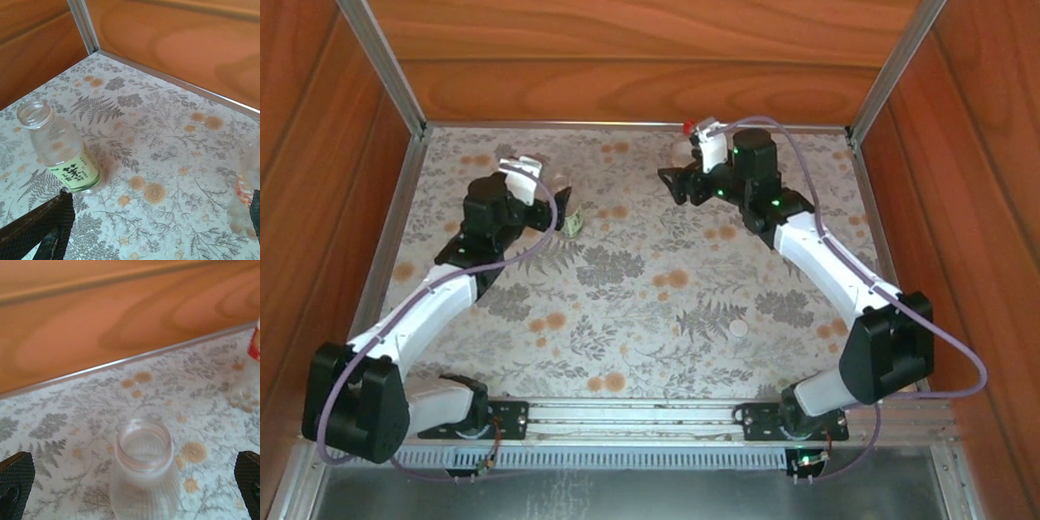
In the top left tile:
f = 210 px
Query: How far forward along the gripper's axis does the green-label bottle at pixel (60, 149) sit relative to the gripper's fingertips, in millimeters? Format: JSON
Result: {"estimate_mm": 174}
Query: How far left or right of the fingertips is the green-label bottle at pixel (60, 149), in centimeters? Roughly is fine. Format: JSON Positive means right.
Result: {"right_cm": -14}
